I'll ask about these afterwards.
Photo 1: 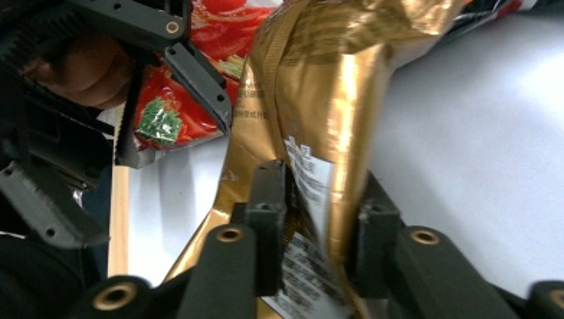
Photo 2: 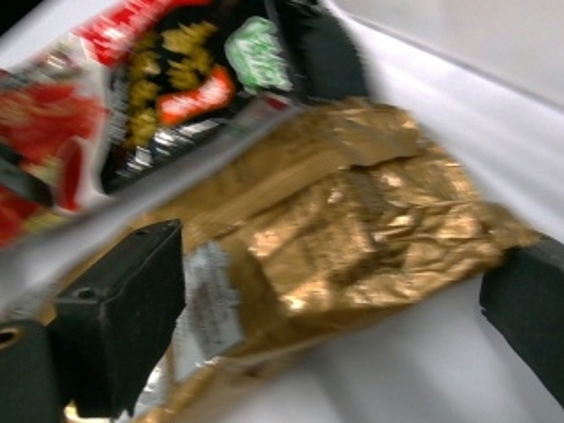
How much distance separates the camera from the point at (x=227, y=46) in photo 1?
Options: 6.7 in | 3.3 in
6.7 in

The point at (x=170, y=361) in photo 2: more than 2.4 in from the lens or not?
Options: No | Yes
Yes

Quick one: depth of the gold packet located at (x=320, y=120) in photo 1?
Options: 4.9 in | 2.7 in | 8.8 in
2.7 in

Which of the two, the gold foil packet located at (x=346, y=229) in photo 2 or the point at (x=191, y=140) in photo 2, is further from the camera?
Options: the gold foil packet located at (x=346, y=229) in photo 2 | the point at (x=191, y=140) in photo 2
the point at (x=191, y=140) in photo 2

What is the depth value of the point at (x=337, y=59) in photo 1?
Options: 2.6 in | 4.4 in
2.6 in

